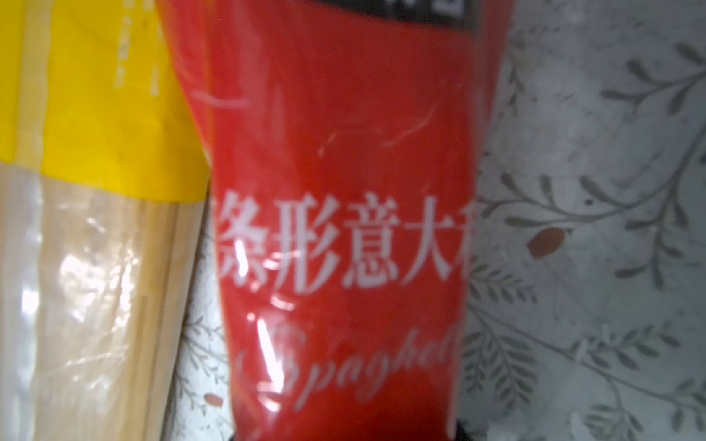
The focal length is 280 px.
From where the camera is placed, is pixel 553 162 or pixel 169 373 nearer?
pixel 553 162

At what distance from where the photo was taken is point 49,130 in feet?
0.233

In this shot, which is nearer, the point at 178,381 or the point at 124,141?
the point at 124,141

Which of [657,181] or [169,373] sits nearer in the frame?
[657,181]

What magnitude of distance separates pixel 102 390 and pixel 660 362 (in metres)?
0.169

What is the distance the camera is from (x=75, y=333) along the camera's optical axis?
83 millimetres

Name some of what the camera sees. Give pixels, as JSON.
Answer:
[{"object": "wrapper", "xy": [333, 193]}]

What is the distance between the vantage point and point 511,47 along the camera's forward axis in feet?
0.257

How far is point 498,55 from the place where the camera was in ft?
0.256

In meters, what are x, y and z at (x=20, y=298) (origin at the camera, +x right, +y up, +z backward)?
(-0.097, -0.021, -0.082)

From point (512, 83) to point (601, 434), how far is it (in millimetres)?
105

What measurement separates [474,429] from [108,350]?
4.71 inches

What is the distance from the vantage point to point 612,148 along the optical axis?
78 millimetres

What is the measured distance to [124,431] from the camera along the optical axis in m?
0.094

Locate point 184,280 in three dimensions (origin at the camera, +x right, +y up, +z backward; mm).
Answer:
(-58, -19, -98)

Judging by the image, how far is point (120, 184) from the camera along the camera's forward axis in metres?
0.076

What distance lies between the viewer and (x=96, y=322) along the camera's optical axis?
83 mm
